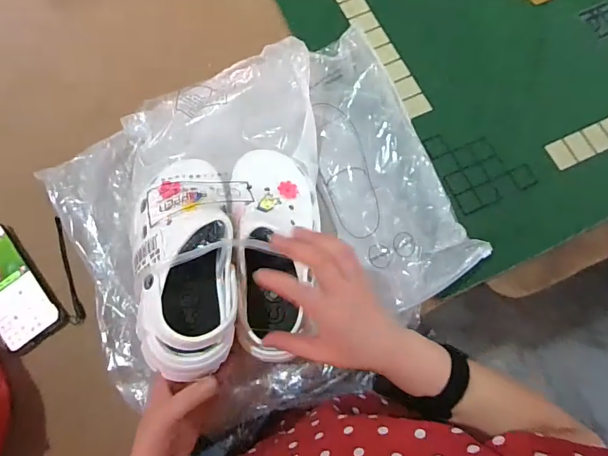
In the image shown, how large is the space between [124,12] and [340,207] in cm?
47.0

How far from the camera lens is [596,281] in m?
1.338

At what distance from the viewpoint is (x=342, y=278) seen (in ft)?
1.265

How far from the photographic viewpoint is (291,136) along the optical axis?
541 mm

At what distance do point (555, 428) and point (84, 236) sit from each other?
0.578 m

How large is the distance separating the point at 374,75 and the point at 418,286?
270 mm

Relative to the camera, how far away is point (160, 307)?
0.394 m

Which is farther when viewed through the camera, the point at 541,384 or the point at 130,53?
the point at 541,384

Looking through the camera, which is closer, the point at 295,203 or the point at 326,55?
the point at 295,203

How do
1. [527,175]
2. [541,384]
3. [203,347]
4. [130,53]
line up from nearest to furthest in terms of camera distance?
[203,347]
[527,175]
[130,53]
[541,384]

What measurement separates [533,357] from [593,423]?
0.928ft

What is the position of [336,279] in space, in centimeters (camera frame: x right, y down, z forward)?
(2.9, 4.7, 38.5)

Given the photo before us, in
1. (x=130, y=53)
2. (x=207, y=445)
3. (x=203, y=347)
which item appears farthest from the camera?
(x=130, y=53)

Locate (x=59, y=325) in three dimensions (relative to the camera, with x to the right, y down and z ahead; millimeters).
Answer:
(-309, 123, 513)

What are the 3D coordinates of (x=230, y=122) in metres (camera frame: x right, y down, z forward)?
(-0.099, -0.142, 0.557)

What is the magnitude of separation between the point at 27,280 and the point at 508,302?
121.6 cm

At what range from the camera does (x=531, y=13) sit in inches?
26.73

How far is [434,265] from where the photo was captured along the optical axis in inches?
20.63

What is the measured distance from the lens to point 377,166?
0.534 metres

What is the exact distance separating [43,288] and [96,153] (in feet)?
0.620

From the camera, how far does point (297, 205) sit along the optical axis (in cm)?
49.3

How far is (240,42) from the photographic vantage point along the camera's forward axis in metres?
0.665

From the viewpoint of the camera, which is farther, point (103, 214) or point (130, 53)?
point (130, 53)
